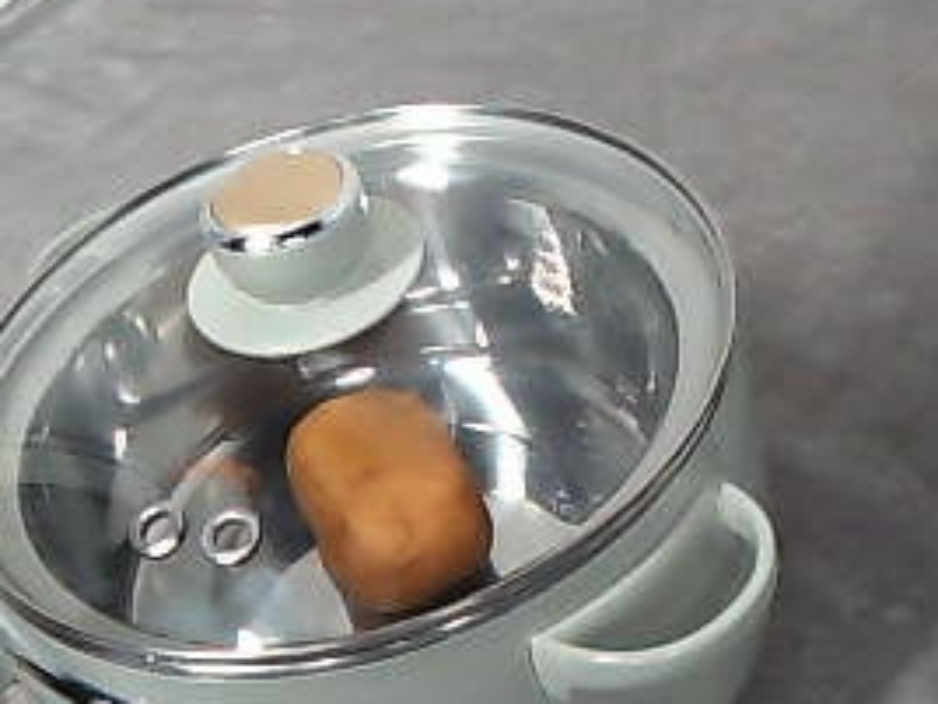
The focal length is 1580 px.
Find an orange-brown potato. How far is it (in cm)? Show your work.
Location: (379, 478)
Endpoints: (317, 533), (464, 460)
Size in pixels = √((464 - 317)² + (533 - 460)²) = 164 px
Real size ≈ 5.2 cm
Depth = focal length · real size / size in pixels = 1580 · 5.2 / 164 = 50.1 cm
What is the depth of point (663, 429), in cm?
42.9
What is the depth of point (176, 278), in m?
0.54
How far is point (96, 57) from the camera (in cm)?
92.2
